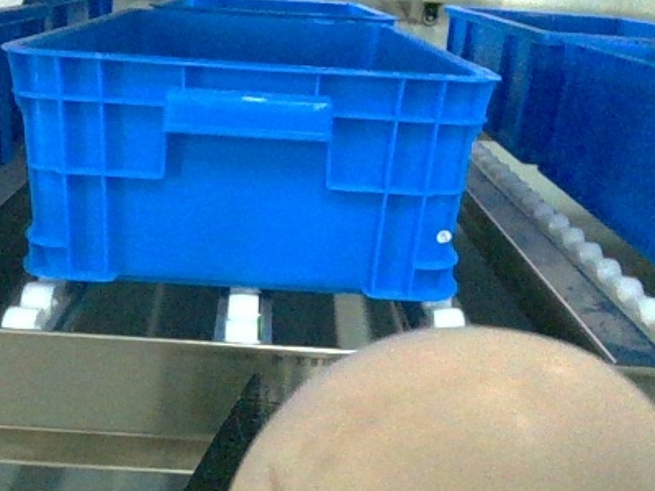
> Estimate the distance from the camera to the surface at x=220, y=72. Roughly is fine. Don't use digits.
forty centimetres
> Quick one: depth of the surface at x=275, y=198? Roughly is fine. Don't use digits.
forty-four centimetres
> What's the depth to the tray @ x=259, y=208? Roughly is fine. Don't use digits.
forty-four centimetres
> Between the surface at x=339, y=85 and the surface at x=614, y=121, what's closest to the camera?
the surface at x=339, y=85
> Depth ordering question: the surface at x=573, y=53 in front of the surface at x=524, y=385 relative to the camera? Answer yes or no.
no
> How far away from the viewer does the surface at x=35, y=110 sit? Roughly is fine. Don't use digits.
forty centimetres
